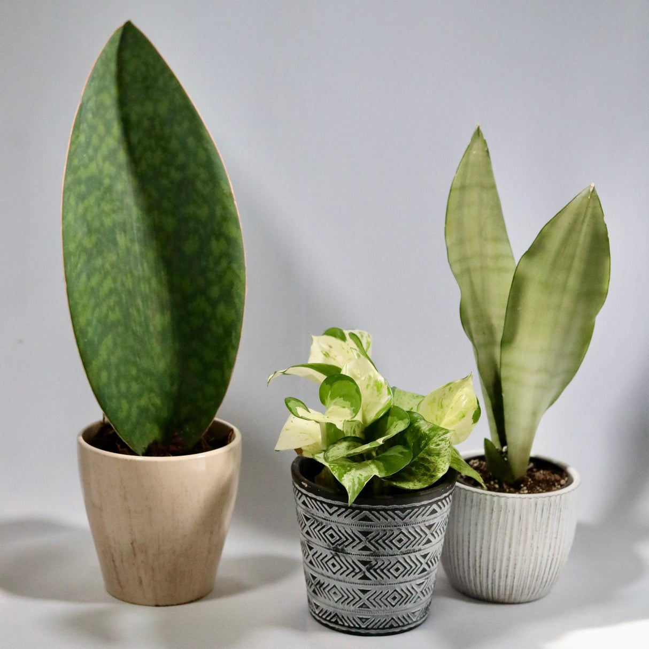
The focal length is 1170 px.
Input: In actual size, not how it looks in the picture, is the silvery green leaf located at [481, 267] or the variegated pothos plant located at [375, 421] bigger?
Output: the silvery green leaf
Input: The large mottled green leaf located at [151, 250] — real length?
Output: ~32.0 centimeters
Input: Looking at the beige ceramic pot located at [160, 518], how wide is it?
Output: ~11.3 centimeters
Input: The length of the tan pot rim located at [171, 458] is what?
Output: ~12.3 centimeters
Input: Quick check: width of the black and white patterned pot located at [370, 552]?
Output: ~13.5 centimeters
